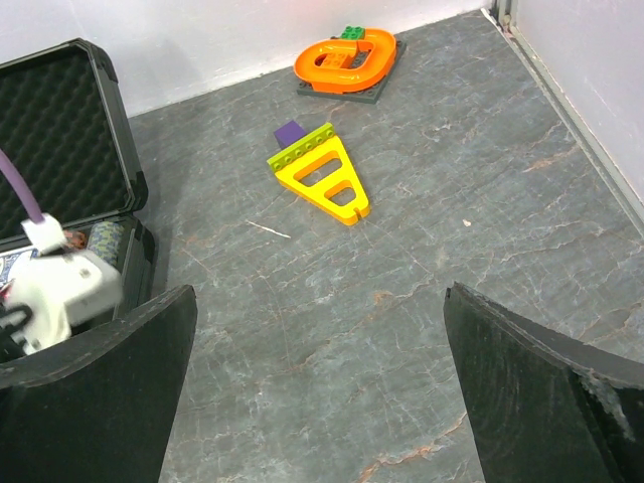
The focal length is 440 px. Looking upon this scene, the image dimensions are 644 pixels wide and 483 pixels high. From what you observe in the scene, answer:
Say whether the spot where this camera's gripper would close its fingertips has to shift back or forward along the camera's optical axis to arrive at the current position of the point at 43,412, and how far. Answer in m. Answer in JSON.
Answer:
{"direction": "back", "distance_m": 0.081}

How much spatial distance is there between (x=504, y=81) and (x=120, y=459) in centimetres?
60.8

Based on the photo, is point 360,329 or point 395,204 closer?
point 360,329

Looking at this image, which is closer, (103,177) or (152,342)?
(152,342)

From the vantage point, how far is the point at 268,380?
429mm

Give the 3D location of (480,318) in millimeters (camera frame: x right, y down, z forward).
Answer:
(42, 21, 116)

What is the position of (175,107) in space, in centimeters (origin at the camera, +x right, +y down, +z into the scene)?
(-24.2, -22.2, 72.0)

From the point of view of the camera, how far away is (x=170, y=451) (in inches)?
16.33

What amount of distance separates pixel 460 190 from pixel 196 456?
388mm

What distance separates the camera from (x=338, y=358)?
0.422 m

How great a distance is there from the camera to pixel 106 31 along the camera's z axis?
0.646 metres

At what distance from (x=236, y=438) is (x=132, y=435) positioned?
1.111ft

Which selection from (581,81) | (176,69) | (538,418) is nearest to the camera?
(538,418)

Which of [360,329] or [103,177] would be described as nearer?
[360,329]

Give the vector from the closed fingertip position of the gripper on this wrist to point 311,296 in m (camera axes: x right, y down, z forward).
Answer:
(-0.010, 0.042, 0.318)

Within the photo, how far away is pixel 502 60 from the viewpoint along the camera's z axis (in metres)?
0.589

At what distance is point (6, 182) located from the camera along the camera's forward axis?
563 mm

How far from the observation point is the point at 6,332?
26.9 centimetres

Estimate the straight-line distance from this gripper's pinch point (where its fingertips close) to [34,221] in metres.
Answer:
0.241

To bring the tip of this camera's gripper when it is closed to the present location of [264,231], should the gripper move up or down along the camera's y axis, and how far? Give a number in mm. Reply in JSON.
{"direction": "up", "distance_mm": 29}

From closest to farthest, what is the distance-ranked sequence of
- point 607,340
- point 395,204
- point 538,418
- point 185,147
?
point 538,418 → point 607,340 → point 395,204 → point 185,147

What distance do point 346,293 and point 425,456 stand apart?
0.170 meters

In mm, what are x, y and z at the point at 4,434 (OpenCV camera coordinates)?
(-44, 27, 60)

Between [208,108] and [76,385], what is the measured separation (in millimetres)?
675

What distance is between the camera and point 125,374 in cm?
9.6

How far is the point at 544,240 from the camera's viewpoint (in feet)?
1.426

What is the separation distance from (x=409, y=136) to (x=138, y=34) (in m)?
0.440
